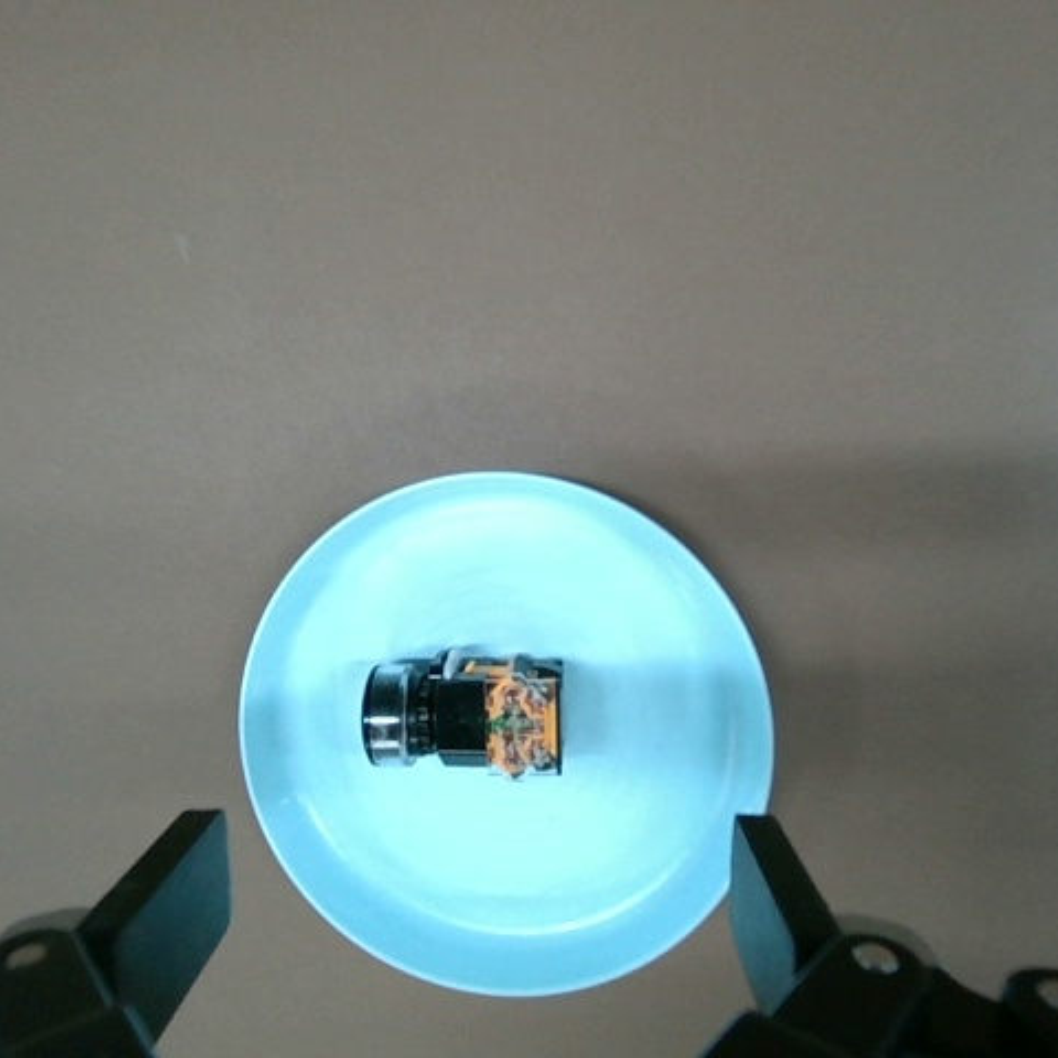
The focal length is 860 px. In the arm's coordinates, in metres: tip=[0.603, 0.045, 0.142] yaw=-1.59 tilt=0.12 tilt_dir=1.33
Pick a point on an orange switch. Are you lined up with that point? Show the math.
Orange switch: at (486, 719)
Going straight down, the gripper lands at: (545, 706)
Offset right in the image: about -0.019 m
Offset up in the image: about -0.004 m
Image right, in the arm's axes = (cos(yaw), sin(yaw)) = (cos(-1.59), sin(-1.59)) = (-0.019, -1.000)
Image up, in the arm's axes = (-sin(yaw), cos(yaw)) = (1.000, -0.019)
Move = offset right * image right + offset up * image up = -0.019 * (-0.019, -1.000) + (-0.004) * (1.000, -0.019) = (-0.004, 0.019) m
New position = tip + move = (0.603, 0.045) + (-0.004, 0.019) = (0.599, 0.064) m
Length of the move = sqrt((-0.004)^2 + 0.019^2) = 0.019 m
Lined up (within 0.02 m)? 0.019 < 0.02, so yes
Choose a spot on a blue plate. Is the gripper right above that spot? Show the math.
Blue plate: at (704, 664)
Going straight down, the gripper lands at: (545, 706)
Offset right in the image: about 0.053 m
Offset up in the image: about 0.009 m
Image right, in the arm's axes = (cos(yaw), sin(yaw)) = (cos(-1.59), sin(-1.59)) = (-0.019, -1.000)
Image up, in the arm's axes = (-sin(yaw), cos(yaw)) = (1.000, -0.019)
Move = offset right * image right + offset up * image up = 0.053 * (-0.019, -1.000) + 0.009 * (1.000, -0.019) = (0.008, -0.053) m
New position = tip + move = (0.603, 0.045) + (0.008, -0.053) = (0.611, -0.008) m
Length of the move = sqrt(0.008^2 + (-0.053)^2) = 0.054 m
Lined up (within 0.02 m)? 0.054 >= 0.02, so no
